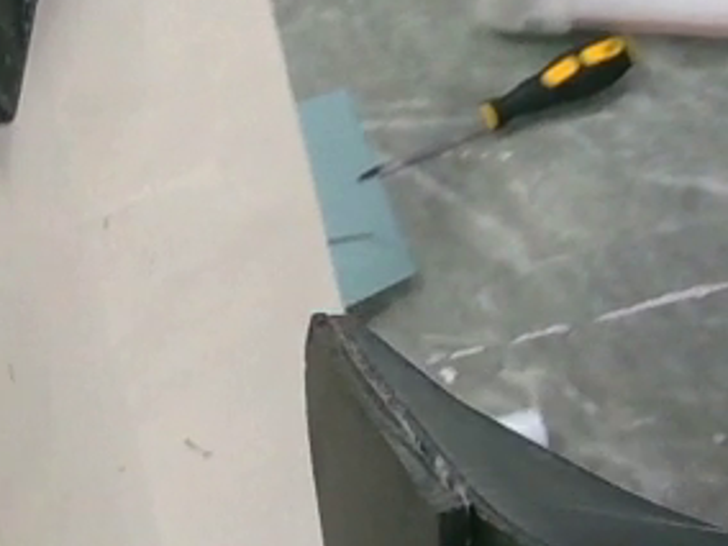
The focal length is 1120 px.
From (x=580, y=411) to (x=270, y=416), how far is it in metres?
0.346

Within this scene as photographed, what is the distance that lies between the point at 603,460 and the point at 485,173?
0.524 ft

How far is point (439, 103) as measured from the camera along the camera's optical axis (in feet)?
2.067

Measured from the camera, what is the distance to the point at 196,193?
20.8 centimetres

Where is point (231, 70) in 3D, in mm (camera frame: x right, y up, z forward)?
(-26, 39, 214)

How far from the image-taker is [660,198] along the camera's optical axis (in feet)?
1.969

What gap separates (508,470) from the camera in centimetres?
9.5

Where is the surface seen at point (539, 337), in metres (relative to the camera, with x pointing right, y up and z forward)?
(0.082, -0.030, 0.568)

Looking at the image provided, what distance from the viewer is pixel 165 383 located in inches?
8.08

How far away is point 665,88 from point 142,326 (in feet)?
1.596

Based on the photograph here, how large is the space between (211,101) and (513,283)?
387 mm

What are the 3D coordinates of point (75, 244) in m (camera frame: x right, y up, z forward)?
(-0.049, 0.005, 0.185)

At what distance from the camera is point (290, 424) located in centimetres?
23.2

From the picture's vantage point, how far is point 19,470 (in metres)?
0.163

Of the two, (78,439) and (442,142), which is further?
(442,142)

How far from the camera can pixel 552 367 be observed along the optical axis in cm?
56.1

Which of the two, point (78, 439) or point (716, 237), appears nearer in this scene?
point (78, 439)

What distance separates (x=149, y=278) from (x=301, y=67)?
0.460 m

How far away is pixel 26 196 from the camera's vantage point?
0.567ft

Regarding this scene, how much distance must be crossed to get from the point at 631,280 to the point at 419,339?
0.108 meters
